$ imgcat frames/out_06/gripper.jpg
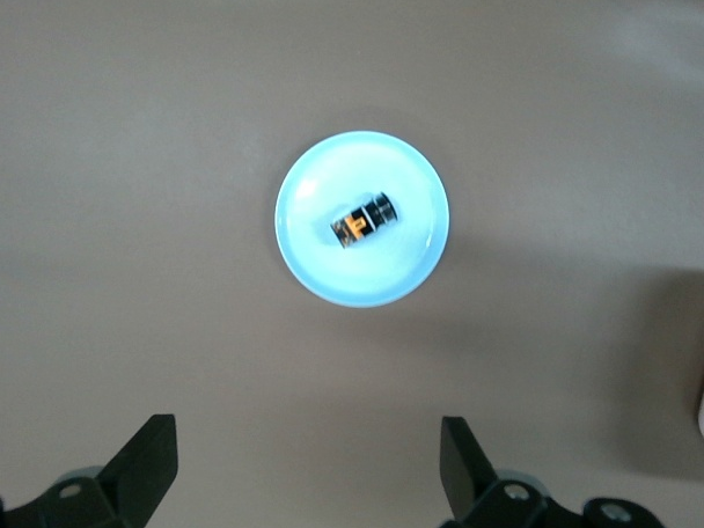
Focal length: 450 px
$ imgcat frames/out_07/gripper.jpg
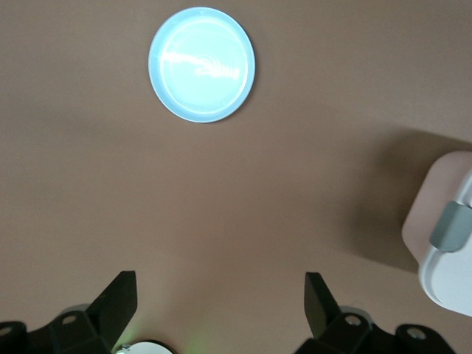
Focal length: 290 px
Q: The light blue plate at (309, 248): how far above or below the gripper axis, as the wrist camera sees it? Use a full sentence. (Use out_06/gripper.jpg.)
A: Relative to where the jaws point in the wrist view, the light blue plate at (309, 248) is 5.8 cm up.
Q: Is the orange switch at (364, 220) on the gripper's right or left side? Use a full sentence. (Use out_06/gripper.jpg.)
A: Relative to my fingers, the orange switch at (364, 220) is on my right.
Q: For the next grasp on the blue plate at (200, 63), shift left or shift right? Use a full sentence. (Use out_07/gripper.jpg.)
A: Relative to the gripper, the blue plate at (200, 63) is on the left.
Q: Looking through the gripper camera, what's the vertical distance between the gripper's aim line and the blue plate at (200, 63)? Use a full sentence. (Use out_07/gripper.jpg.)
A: To line the gripper up with the blue plate at (200, 63) in its own frame, it must move 23.6 cm up.
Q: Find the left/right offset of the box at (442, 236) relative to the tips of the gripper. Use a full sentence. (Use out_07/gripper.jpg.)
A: The left/right gap between the gripper fingers and the box at (442, 236) measures 27.9 cm right.
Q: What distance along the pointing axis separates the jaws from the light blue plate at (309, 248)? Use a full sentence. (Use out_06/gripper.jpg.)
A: The forward offset of the light blue plate at (309, 248) from the gripper's fingertips along the tool axis is 33.9 cm.
